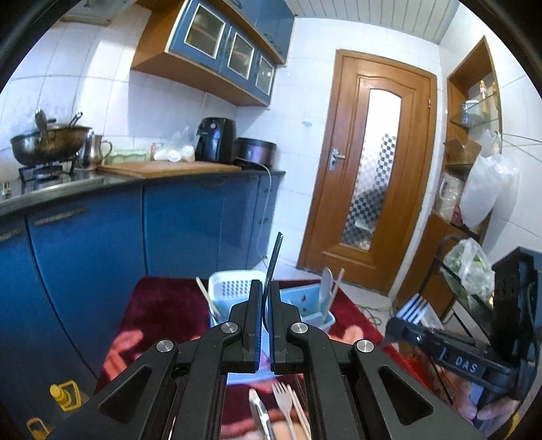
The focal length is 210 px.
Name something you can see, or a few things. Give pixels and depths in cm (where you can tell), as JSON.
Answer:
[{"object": "wooden door", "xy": [372, 169], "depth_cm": 137.4}, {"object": "metal fork", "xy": [274, 257]}]

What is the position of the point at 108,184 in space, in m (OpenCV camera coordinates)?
(-0.408, -0.122, 0.417)

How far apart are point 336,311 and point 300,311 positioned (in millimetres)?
194

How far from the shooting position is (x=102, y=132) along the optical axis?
0.69 metres

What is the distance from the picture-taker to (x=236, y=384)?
0.27 metres

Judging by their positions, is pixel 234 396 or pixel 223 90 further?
pixel 223 90

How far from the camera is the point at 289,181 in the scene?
1.64 meters

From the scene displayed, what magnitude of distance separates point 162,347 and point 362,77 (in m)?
1.84

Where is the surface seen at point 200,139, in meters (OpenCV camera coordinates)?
(-0.381, -0.527, 1.079)

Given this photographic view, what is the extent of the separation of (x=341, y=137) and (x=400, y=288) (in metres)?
1.25

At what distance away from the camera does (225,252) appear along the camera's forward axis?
45.85 inches

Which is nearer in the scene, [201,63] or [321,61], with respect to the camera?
[201,63]

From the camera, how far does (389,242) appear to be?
145.2 cm

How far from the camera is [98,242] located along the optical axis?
1.448 ft

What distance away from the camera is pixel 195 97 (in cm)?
115.2

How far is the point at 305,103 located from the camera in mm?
1414

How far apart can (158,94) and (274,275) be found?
1.52 meters
